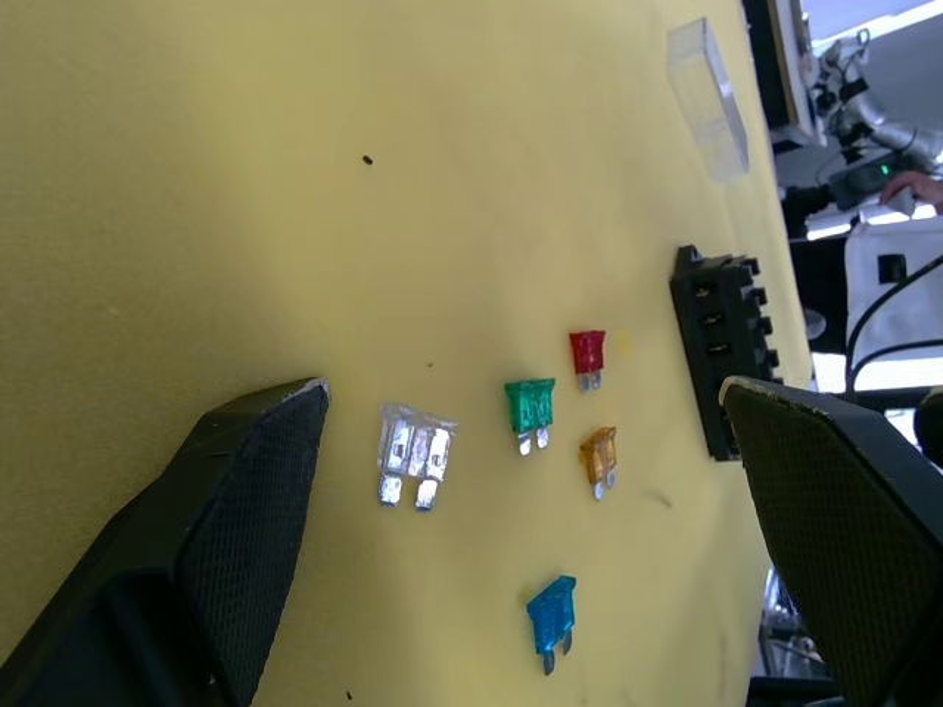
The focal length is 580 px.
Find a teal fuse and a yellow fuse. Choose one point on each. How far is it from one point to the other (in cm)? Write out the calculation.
Teal fuse: at (551, 616), depth ≈ 14.0 cm
Yellow fuse: at (596, 455), depth ≈ 17.5 cm
Gap across the image ≈ 3.8 cm
Depth gap = 17.5 − 14.0 = 3.5 cm
Distance = √(gap across the image² + depth gap²) = √(3.8² + 3.5²) = 5.2 cm
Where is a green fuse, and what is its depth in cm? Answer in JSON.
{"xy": [529, 407], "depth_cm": 14.8}
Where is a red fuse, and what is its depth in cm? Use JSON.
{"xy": [588, 354], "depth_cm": 18.0}
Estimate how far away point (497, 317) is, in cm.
14.7
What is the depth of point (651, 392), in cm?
23.2
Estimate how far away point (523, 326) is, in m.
0.158
